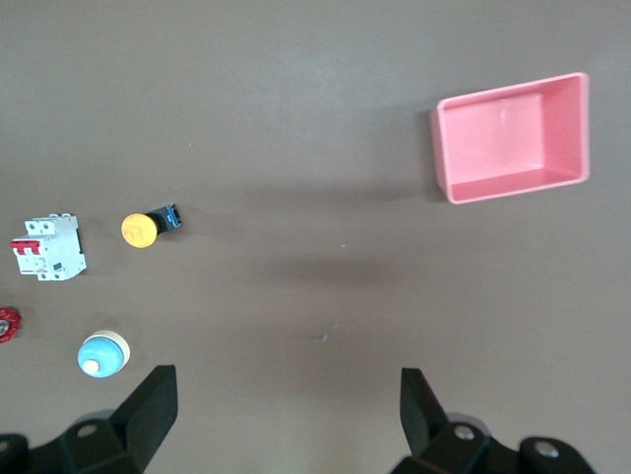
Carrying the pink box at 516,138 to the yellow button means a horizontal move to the left in the frame.
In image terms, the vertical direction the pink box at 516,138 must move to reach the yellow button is down.
